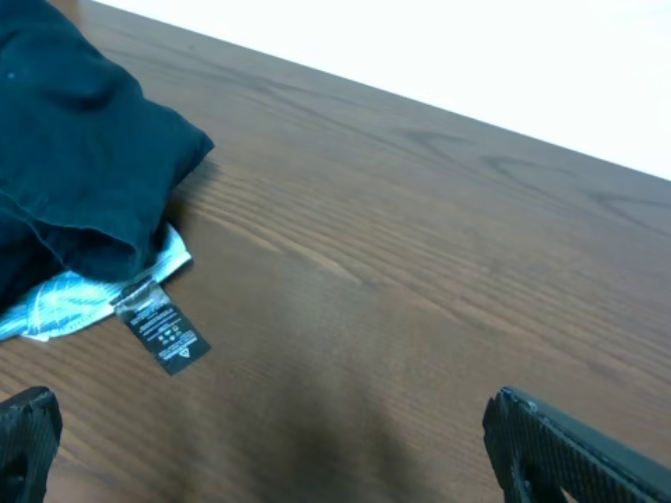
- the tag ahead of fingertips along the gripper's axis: 16.2 centimetres
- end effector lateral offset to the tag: Left 7.8 centimetres
